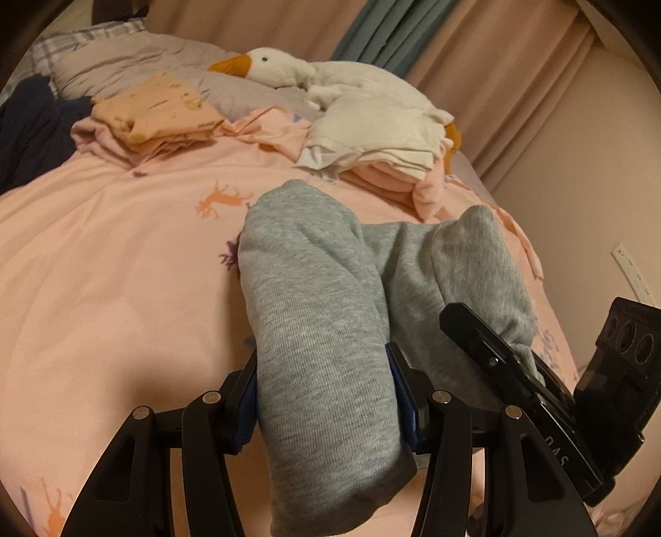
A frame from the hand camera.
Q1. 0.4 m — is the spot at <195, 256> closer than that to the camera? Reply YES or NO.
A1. YES

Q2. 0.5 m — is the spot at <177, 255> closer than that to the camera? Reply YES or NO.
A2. YES

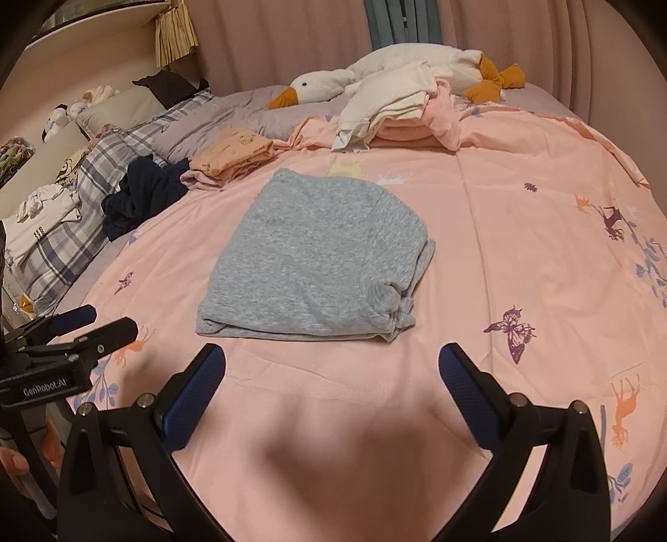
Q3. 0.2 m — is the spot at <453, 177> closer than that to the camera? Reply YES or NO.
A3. NO

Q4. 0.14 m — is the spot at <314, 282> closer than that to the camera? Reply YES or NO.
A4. NO

